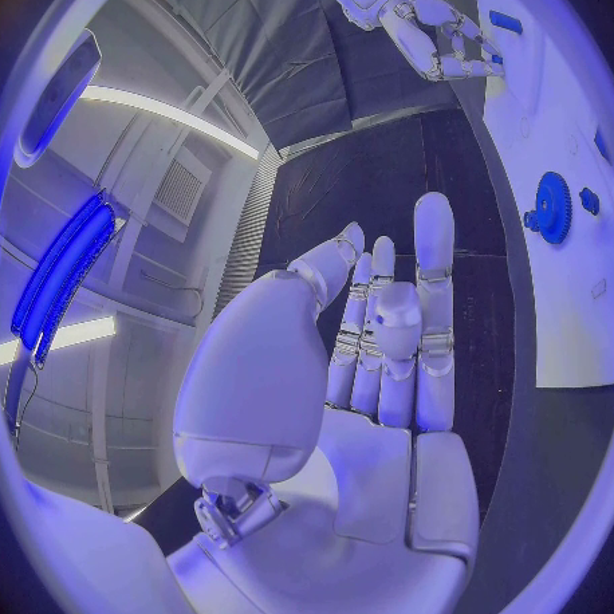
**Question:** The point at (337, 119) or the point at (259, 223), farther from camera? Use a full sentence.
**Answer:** Comparing how far the point at (337, 119) and the point at (259, 223) are from the camera, the farther is the point at (259, 223).

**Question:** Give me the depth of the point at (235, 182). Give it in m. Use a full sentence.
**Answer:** The distance from the camera to the point at (235, 182) is 1.72 metres.

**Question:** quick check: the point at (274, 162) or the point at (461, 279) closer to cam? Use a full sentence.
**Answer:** In the depth comparison of the point at (274, 162) and the point at (461, 279), the closer one is the point at (461, 279).

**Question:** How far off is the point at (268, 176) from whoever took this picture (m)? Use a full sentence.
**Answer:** From the lens, the point at (268, 176) is about 1.35 metres away.

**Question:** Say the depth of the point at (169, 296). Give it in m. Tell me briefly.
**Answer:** The camera depth at the point at (169, 296) is 1.56 metres.

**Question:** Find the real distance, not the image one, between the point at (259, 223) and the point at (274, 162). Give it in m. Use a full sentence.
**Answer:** distance from the point at (259, 223) to the point at (274, 162) is roughly 0.48 metres

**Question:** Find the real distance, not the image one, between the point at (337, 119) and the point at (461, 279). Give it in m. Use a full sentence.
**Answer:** A straight line from the point at (337, 119) to the point at (461, 279) would be 1.02 metres long.

